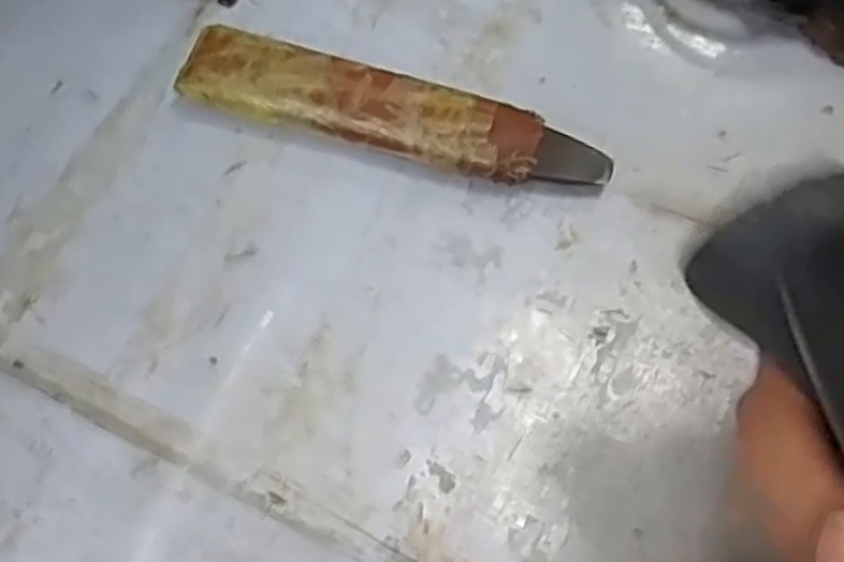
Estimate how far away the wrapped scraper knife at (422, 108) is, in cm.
34.3
